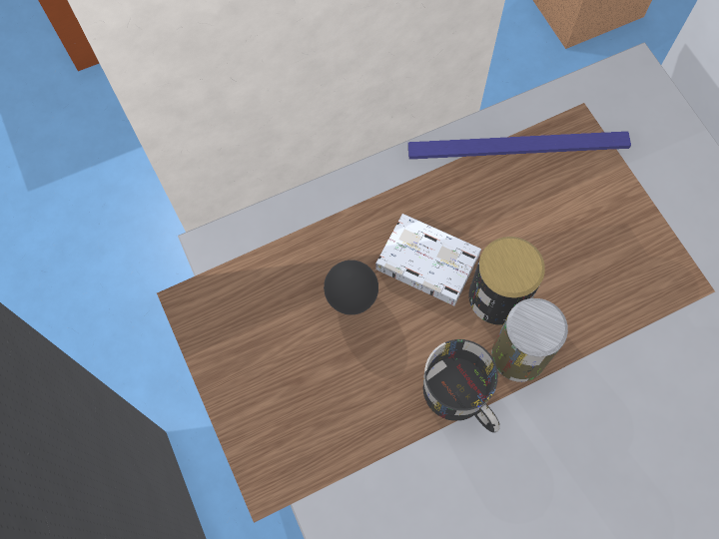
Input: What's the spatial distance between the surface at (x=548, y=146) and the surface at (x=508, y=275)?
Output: Around 0.26 meters.
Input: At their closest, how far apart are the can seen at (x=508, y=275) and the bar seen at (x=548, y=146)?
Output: Around 0.17 meters.
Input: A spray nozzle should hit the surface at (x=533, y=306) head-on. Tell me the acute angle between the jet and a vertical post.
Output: Around 0°.
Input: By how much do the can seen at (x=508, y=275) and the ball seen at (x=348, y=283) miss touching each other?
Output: Around 0.11 meters.
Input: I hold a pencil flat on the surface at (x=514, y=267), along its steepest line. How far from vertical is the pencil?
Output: Around 90°.
